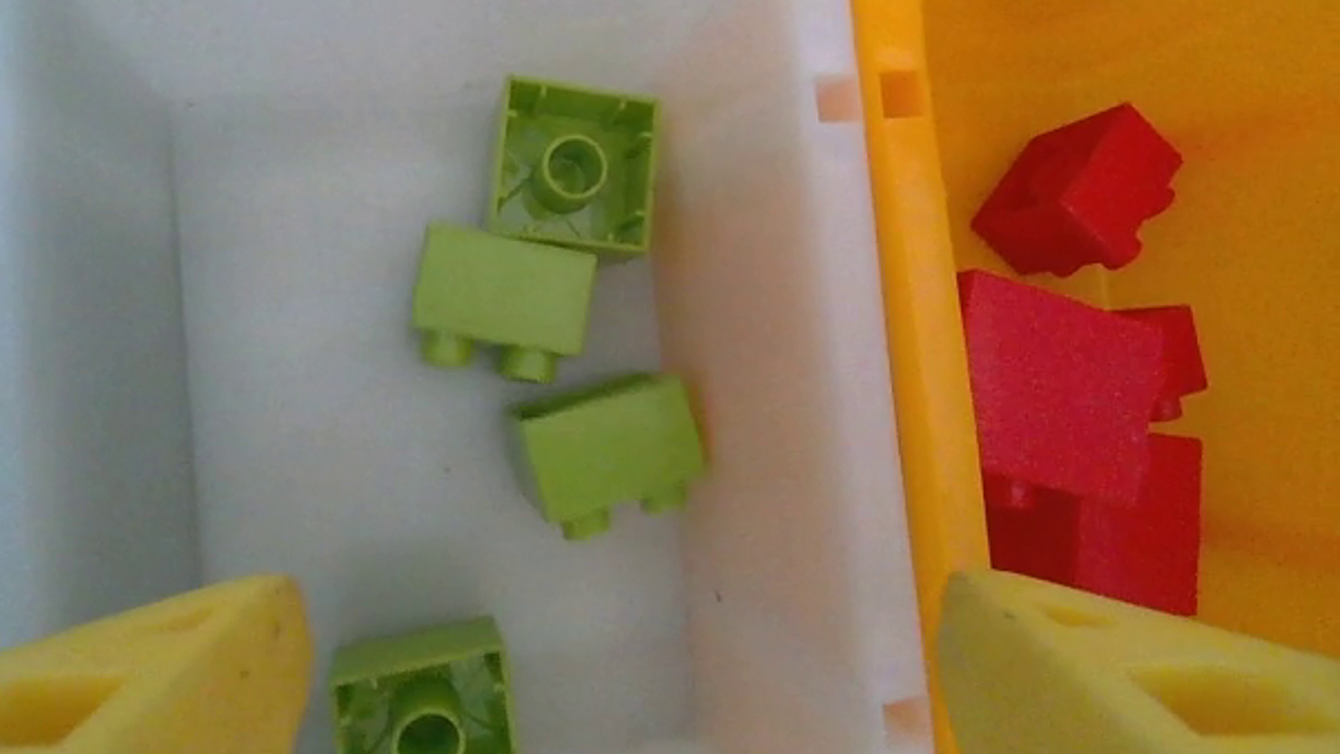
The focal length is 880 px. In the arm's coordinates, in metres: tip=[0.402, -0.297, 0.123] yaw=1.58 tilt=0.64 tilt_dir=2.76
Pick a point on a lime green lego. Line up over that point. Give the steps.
Lime green lego: at (426, 737)
Spot straight below the gripper: (493, 511)
Offset right in the picture ≈ -0.014 m
Offset up in the picture ≈ -0.038 m
Picture right, in the arm's axes = (cos(yaw), sin(yaw)) = (cos(1.58), sin(1.58)) = (-0.009, 1.000)
Picture up, in the arm's axes = (-sin(yaw), cos(yaw)) = (-1.000, -0.009)
Move = offset right · picture right + offset up · picture up = -0.014 · (-0.009, 1.000) + (-0.038) · (-1.000, -0.009) = (0.038, -0.014) m
Goal = tip + move = (0.402, -0.297) + (0.038, -0.014) = (0.440, -0.311) m
Length of the move = √(0.038² + (-0.014)²) = 0.040 m
Lined up before moving (within 0.02 m)? 0.040 ≥ 0.02, so no
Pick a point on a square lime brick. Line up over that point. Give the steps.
Square lime brick: at (489, 291)
Spot straight below the gripper: (493, 511)
Offset right in the picture ≈ -0.006 m
Offset up in the picture ≈ 0.042 m
Picture right, in the arm's axes = (cos(yaw), sin(yaw)) = (cos(1.58), sin(1.58)) = (-0.009, 1.000)
Picture up, in the arm's axes = (-sin(yaw), cos(yaw)) = (-1.000, -0.009)
Move = offset right · picture right + offset up · picture up = -0.006 · (-0.009, 1.000) + 0.042 · (-1.000, -0.009) = (-0.042, -0.006) m
Goal = tip + move = (0.402, -0.297) + (-0.042, -0.006) = (0.360, -0.303) m
Length of the move = √((-0.042)² + (-0.006)²) = 0.042 m
Lined up before moving (within 0.02 m)? 0.042 ≥ 0.02, so no
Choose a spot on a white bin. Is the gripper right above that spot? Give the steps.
White bin: at (208, 72)
Spot straight below the gripper: (493, 511)
Offset right in the picture ≈ -0.055 m
Offset up in the picture ≈ 0.082 m
Picture right, in the arm's axes = (cos(yaw), sin(yaw)) = (cos(1.58), sin(1.58)) = (-0.009, 1.000)
Picture up, in the arm's axes = (-sin(yaw), cos(yaw)) = (-1.000, -0.009)
Move = offset right · picture right + offset up · picture up = -0.055 · (-0.009, 1.000) + 0.082 · (-1.000, -0.009) = (-0.082, -0.056) m
Goal = tip + move = (0.402, -0.297) + (-0.082, -0.056) = (0.320, -0.353) m
Length of the move = √((-0.082)² + (-0.056)²) = 0.099 m
Lined up (within 0.02 m)? 0.099 ≥ 0.02, so no
